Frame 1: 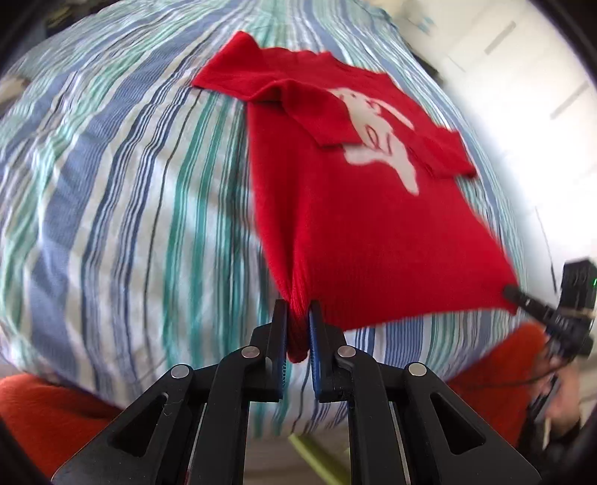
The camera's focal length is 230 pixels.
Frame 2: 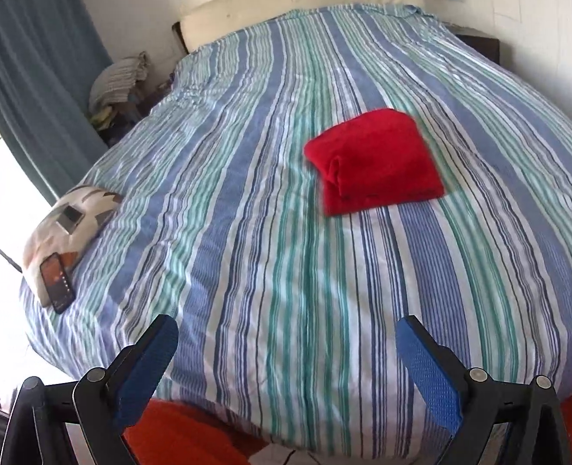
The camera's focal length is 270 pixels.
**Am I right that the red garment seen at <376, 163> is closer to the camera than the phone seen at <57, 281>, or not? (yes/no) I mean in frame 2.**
Yes.

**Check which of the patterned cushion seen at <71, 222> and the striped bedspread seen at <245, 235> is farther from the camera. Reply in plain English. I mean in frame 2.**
My answer is the patterned cushion.

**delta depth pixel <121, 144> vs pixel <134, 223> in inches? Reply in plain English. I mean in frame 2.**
Depth difference is 17.9 inches.

